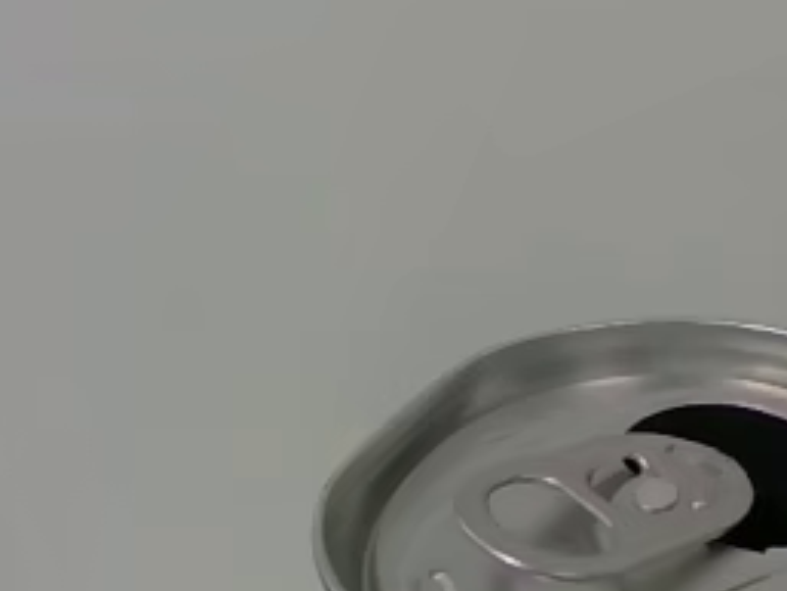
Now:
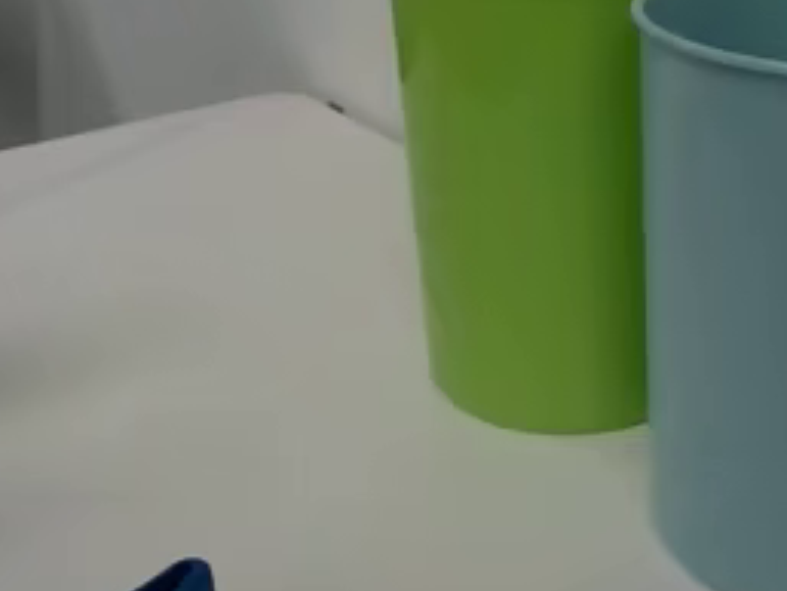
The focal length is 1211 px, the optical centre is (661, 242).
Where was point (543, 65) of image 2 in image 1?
out of view
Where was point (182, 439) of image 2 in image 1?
out of view
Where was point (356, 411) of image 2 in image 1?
out of view
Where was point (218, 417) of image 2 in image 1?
out of view
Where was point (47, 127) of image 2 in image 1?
out of view
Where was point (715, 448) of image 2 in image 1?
out of view
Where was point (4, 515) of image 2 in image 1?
out of view
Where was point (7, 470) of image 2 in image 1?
out of view
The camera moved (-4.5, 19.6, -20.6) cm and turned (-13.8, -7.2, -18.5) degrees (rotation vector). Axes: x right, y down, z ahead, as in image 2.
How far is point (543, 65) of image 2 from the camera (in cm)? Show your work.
In image 1: out of view, so can't triangulate
Estimated depth ~ 49.3 cm
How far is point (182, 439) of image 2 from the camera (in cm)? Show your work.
In image 1: out of view, so can't triangulate
Estimated depth ~ 57.0 cm
